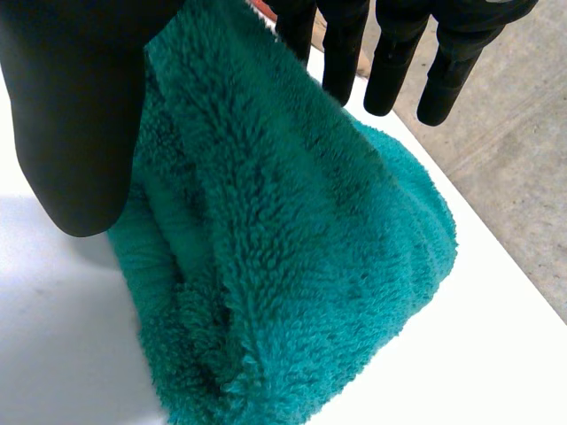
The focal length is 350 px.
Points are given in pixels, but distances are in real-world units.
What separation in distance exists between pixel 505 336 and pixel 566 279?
0.316m

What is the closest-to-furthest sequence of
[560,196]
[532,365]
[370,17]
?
1. [532,365]
2. [560,196]
3. [370,17]

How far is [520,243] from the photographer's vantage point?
0.550 meters

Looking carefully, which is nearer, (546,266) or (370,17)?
(546,266)

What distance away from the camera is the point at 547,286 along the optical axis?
1.706 feet

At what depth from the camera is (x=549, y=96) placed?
0.543m

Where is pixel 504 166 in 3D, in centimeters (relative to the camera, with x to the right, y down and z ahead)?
(37.4, -7.3, 57.7)

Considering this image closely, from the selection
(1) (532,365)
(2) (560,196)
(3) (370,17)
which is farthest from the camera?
(3) (370,17)

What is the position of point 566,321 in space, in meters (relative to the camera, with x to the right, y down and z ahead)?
(0.413, 0.162, 0.499)

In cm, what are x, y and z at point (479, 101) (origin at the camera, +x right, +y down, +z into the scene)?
(35.4, -19.2, 61.4)

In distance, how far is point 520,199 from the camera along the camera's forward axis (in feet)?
1.825

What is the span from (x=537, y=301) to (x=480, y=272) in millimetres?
179

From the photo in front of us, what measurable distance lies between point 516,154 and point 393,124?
20.2 cm

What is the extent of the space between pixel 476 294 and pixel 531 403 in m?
0.092

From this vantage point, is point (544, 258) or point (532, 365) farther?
point (544, 258)

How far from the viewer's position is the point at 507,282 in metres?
0.419

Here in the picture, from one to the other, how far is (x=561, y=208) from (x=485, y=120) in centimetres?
18.6

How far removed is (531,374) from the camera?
0.273 metres

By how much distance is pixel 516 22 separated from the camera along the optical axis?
0.587 metres

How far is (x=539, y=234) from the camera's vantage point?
534 mm

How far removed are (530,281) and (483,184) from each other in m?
0.171

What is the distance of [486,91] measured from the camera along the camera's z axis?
0.608 meters
